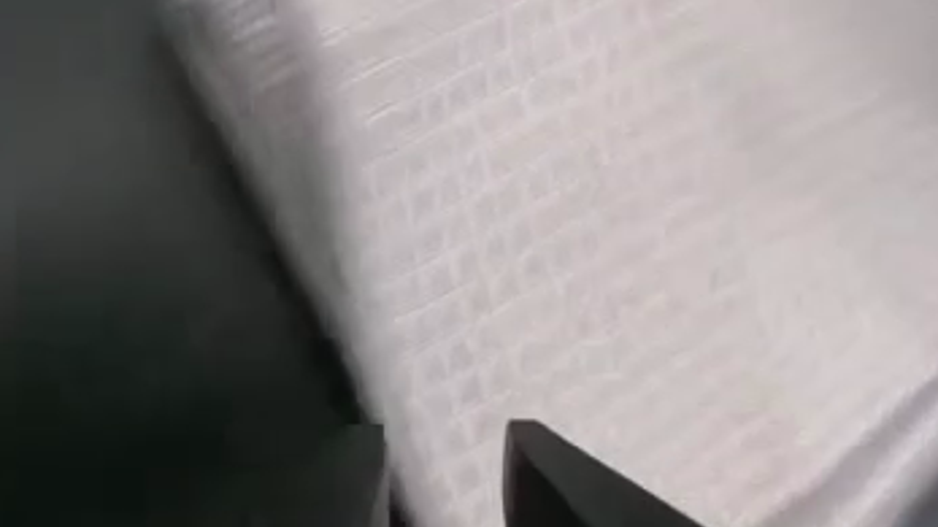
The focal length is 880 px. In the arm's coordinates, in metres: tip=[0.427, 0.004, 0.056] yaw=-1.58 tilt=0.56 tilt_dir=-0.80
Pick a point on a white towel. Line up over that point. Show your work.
White towel: at (617, 60)
Where the gripper would land: (309, 430)
Error right in the picture: about 0.062 m
Error up in the picture: about 0.073 m
Picture right, in the arm's axes = (cos(yaw), sin(yaw)) = (cos(-1.58), sin(-1.58)) = (-0.009, -1.000)
Picture up, in the arm's axes = (-sin(yaw), cos(yaw)) = (1.000, -0.009)
Move = error right * picture right + error up * picture up = 0.062 * (-0.009, -1.000) + 0.073 * (1.000, -0.009) = (0.072, -0.063) m
New position = tip + move = (0.427, 0.004) + (0.072, -0.063) = (0.499, -0.059) m
Length of the move = sqrt(0.072^2 + (-0.063)^2) = 0.096 m
Lined up before the move (within 0.02 m)? 0.096 >= 0.02, so no
